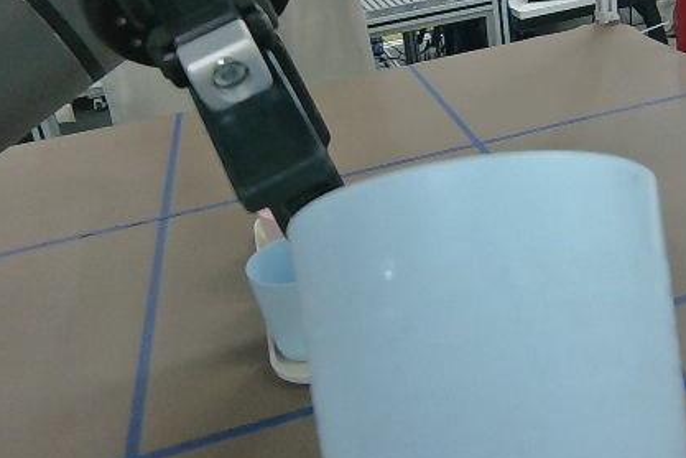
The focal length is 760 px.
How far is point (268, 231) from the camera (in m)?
0.707
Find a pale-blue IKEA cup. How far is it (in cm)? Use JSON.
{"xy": [489, 308], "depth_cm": 11.8}
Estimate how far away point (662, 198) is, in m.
0.804
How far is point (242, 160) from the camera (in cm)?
23.1
